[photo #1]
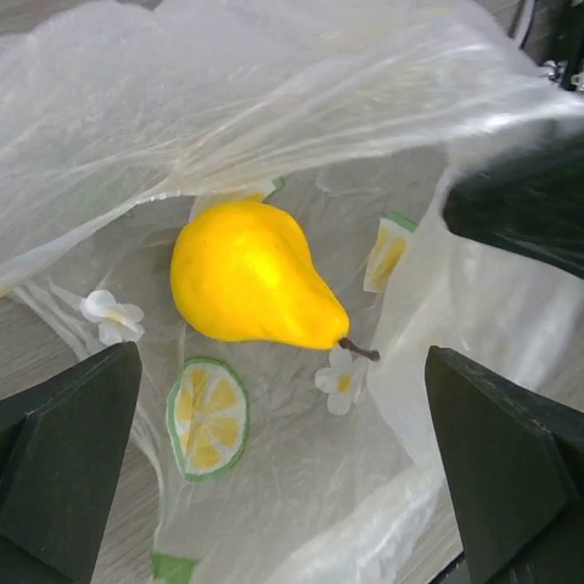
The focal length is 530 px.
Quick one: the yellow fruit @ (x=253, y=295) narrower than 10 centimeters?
Yes.
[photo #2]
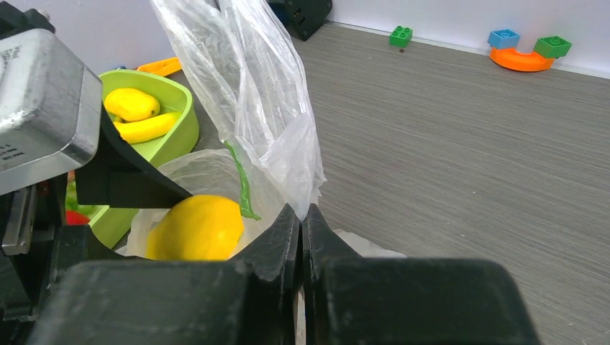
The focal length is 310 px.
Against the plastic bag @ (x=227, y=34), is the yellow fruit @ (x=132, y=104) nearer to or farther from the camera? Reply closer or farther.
Farther.
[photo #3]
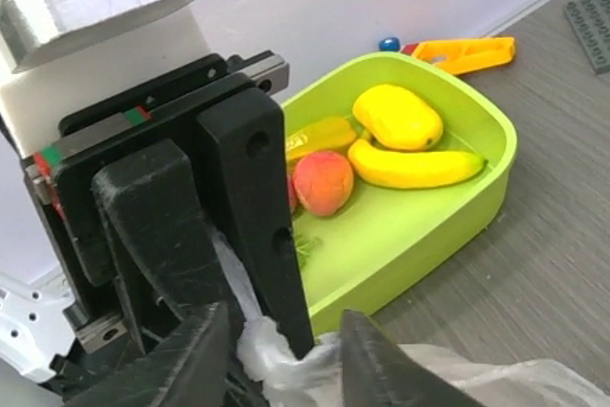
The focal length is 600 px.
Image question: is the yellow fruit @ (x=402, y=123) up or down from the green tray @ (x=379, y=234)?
Up.
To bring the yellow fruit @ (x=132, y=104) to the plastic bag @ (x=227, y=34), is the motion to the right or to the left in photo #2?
Right.
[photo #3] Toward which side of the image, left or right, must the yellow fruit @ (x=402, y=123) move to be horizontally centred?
Left.
